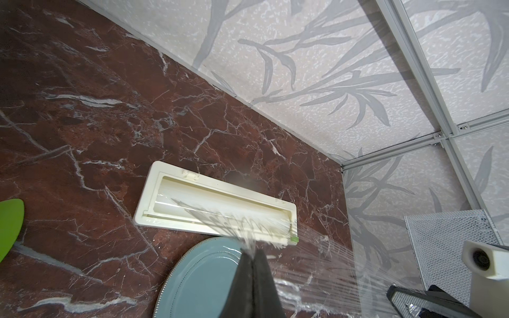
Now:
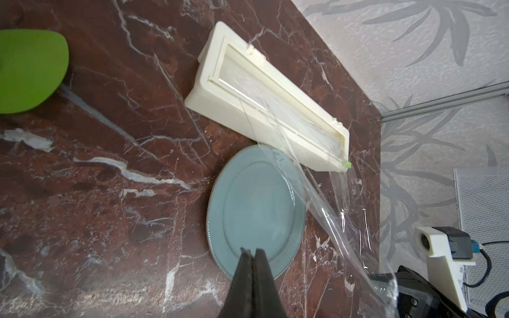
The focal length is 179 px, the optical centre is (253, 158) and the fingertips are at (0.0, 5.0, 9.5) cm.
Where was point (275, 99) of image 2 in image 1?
[214, 201]
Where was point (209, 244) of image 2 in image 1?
out of view
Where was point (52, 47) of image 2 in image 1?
[9, 214]
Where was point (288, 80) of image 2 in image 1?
[225, 182]
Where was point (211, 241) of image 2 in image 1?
out of view
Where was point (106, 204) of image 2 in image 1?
out of view
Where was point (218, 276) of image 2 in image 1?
out of view
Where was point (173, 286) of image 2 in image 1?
out of view
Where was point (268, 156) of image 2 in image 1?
[217, 248]
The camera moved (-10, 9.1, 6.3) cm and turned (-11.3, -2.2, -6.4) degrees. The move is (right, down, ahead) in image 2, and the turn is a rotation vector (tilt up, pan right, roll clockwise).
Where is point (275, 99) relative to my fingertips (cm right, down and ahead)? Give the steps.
Match in image 1: (214, 201)
Lens distortion: small, but non-square pixels can throw off triangulation
Depth by eye ≈ 28.8 cm
Right of the camera ≈ 3.6 cm
Down from the camera ≈ -8.9 cm
Offset = (right, down, depth) - fingertips = (3.6, -8.9, 28.8) - (0.0, 5.0, 9.5) = (3.6, -13.9, 19.3) cm
Is that point where the fingertips would close? no
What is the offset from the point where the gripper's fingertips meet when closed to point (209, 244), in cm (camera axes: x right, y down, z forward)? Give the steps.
Match in image 1: out of view, so can't triangulate
Depth by eye ≈ 24.7 cm
Right of the camera ≈ -6.1 cm
Down from the camera ≈ 11.3 cm
Offset = (right, down, depth) - fingertips = (-6.1, 11.3, 24.7) - (0.0, 5.0, 9.5) = (-6.1, 6.3, 15.2) cm
Is that point where the fingertips would close? no
